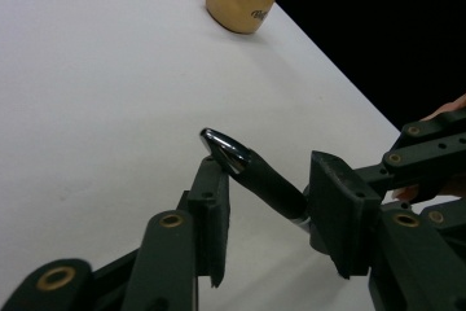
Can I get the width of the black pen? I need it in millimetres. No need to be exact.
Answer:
10 mm
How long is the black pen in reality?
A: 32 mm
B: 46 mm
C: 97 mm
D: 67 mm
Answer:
B
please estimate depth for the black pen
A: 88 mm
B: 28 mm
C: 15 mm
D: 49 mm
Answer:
A
